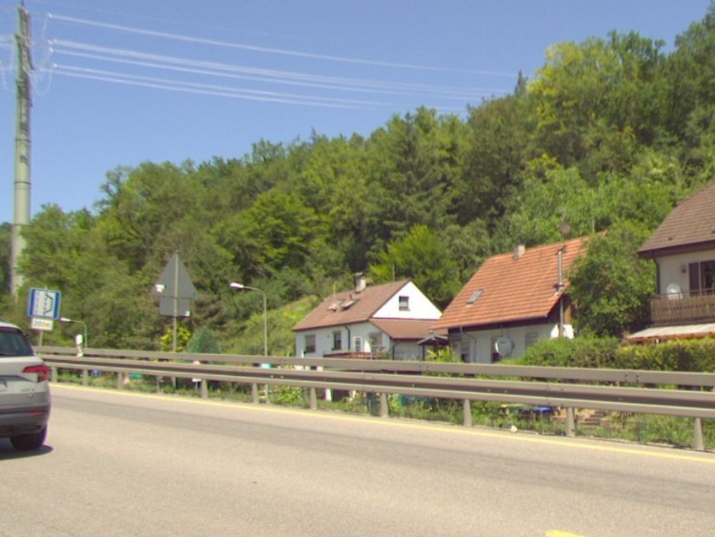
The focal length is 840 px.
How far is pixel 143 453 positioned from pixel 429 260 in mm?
60671

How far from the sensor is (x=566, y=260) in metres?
43.6

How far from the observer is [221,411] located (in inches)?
626

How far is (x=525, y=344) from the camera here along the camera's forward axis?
42565 mm

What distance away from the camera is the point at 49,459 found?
1016cm

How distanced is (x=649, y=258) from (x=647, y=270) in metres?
4.39

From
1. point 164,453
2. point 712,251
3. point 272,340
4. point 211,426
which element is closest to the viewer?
point 164,453

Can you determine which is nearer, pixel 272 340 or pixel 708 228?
pixel 708 228

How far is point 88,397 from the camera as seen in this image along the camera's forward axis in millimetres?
9136

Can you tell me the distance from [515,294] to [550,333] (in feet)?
14.3

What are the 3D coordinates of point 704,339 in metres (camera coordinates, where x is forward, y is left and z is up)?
(28.38, -12.33, -2.44)

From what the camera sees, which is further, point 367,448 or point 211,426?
point 211,426

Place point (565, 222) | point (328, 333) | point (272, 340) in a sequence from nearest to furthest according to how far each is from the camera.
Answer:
1. point (565, 222)
2. point (328, 333)
3. point (272, 340)

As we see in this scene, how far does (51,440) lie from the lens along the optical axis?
882 centimetres

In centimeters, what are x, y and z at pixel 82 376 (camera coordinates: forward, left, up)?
(911, 274, -108)

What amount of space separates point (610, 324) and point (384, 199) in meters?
45.4

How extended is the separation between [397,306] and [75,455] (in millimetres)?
49624

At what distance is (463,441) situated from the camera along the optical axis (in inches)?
428

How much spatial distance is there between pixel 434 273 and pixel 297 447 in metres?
60.6

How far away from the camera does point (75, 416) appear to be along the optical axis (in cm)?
897

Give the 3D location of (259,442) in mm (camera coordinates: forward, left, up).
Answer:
(11142, 1228, -2182)

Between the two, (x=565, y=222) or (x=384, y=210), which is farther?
(x=384, y=210)

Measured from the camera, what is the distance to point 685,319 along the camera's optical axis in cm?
3074
